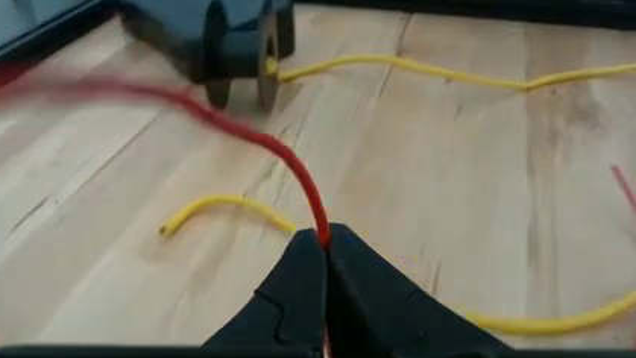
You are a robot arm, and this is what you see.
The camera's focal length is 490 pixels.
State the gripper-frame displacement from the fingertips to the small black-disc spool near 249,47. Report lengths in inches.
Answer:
1.0 inches to the left, 0.9 inches up, 7.7 inches forward
